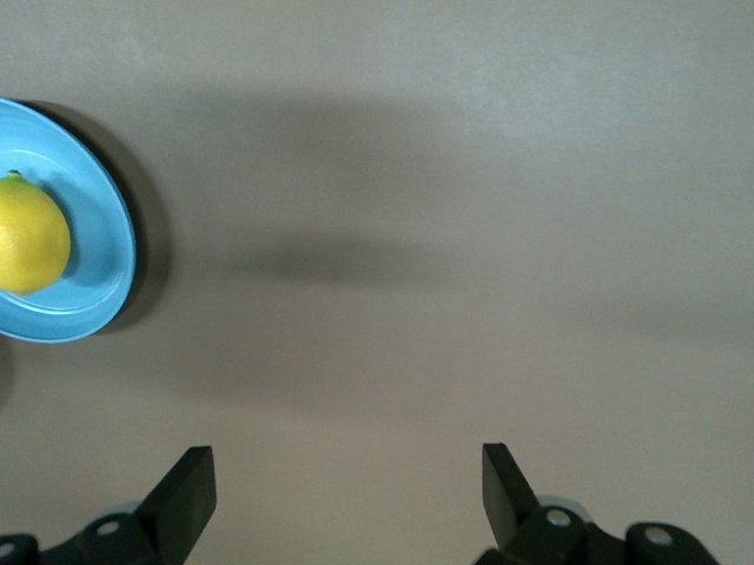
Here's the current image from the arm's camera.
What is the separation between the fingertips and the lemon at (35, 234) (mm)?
306 mm
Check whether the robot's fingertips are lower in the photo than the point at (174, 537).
no
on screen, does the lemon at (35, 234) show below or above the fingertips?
above
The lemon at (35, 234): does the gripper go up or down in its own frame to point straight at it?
up
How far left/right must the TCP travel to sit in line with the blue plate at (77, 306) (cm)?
24.8 cm left
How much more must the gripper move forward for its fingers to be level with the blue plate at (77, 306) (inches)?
9.1 in
